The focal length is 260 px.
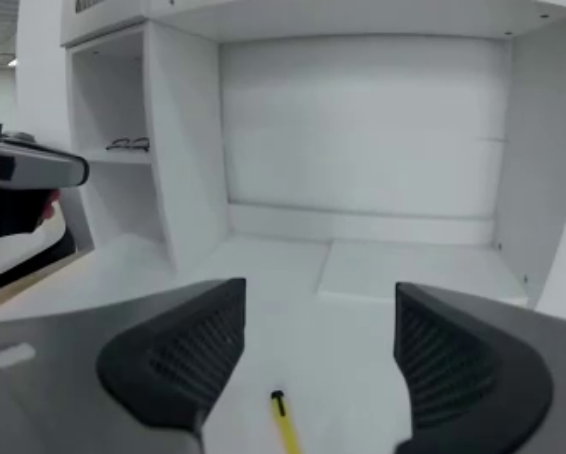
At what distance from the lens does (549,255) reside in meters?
0.315

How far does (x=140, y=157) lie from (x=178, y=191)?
101mm

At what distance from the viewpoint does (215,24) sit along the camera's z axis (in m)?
0.391

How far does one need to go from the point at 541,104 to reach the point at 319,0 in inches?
16.99

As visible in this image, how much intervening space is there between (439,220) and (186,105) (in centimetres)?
62.8

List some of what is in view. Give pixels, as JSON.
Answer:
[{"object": "pen", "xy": [286, 430]}]

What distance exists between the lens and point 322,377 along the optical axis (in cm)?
35.1

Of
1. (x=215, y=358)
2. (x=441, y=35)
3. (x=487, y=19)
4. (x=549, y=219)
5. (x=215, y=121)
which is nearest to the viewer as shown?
(x=215, y=358)

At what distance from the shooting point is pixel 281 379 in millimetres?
354

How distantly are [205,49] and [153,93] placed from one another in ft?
0.642

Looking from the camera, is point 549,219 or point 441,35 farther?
point 441,35

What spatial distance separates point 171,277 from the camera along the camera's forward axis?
1.846 feet

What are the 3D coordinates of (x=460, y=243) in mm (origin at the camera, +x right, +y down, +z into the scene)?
(426, 60, 561)

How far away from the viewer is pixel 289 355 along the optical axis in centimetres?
38.9

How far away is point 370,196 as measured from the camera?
60.2cm

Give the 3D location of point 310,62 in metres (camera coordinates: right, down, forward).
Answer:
(0.055, -0.367, 0.504)

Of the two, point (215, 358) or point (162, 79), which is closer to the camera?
point (215, 358)

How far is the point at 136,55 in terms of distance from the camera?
1.734 feet
